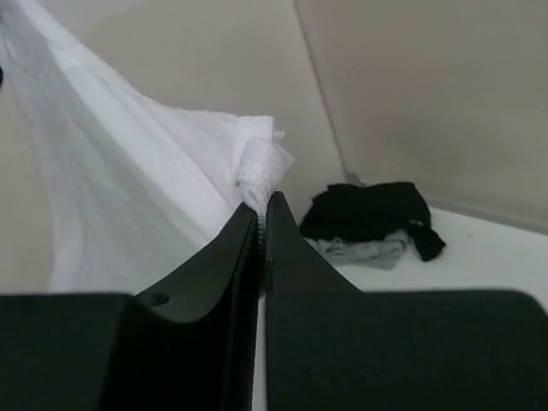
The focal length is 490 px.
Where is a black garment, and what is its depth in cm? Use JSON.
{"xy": [352, 214], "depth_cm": 95.1}
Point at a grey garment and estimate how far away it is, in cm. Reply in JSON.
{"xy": [383, 254], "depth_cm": 87.3}
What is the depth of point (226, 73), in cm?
92.7
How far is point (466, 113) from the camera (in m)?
0.843
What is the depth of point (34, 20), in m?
0.283
